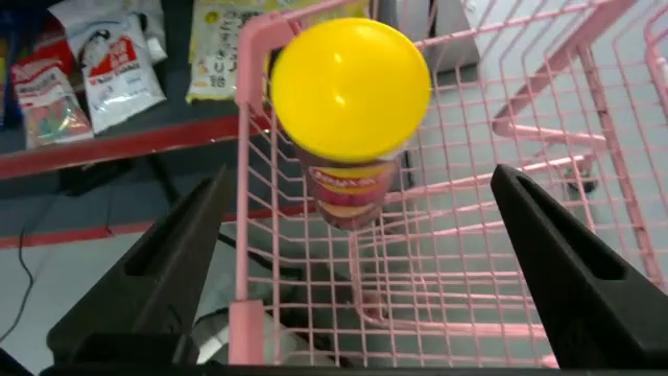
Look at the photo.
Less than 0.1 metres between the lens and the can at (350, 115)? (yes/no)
no
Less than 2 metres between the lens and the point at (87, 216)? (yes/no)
yes
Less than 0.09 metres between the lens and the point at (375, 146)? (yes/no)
no
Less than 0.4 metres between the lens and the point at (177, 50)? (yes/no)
no
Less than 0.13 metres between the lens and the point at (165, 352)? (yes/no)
yes
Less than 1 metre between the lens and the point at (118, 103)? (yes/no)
yes
